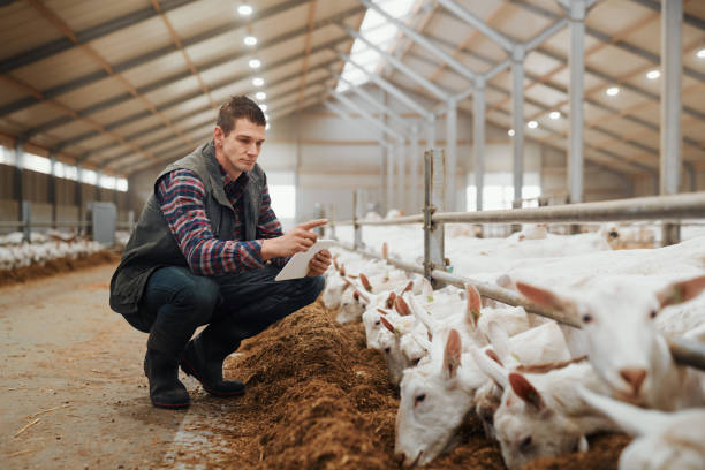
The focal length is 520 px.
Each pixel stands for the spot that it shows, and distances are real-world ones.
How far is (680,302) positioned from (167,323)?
203 centimetres

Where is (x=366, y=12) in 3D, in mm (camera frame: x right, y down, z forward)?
(405, -6265, 14664)

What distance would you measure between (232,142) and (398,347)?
4.15 feet

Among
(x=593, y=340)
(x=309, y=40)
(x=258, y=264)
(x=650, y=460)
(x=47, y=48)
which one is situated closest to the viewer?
(x=650, y=460)

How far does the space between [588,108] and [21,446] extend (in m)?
19.1

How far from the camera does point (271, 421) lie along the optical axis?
2.20 m

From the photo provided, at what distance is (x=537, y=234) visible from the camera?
20.1ft

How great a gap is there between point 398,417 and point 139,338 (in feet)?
10.3

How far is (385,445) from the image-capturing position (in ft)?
5.77

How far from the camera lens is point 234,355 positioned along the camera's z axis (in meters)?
3.62

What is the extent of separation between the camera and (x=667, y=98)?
20.8 ft

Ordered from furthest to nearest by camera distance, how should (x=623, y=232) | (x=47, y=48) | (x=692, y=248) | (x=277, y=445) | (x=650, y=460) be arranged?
(x=623, y=232) > (x=47, y=48) > (x=692, y=248) > (x=277, y=445) > (x=650, y=460)

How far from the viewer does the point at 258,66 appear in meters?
15.0

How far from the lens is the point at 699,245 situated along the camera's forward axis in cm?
282

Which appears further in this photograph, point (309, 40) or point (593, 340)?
point (309, 40)

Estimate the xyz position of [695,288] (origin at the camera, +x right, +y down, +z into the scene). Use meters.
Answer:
(0.82, 0.13, 1.24)

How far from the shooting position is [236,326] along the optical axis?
2783 millimetres

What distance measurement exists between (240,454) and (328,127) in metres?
22.8

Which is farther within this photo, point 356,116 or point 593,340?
point 356,116

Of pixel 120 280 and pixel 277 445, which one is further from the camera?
pixel 120 280

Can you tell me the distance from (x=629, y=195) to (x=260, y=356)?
23.3 meters

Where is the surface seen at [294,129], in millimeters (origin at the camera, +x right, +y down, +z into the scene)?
(-2646, -4795, 23734)

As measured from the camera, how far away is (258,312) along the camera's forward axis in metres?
2.76
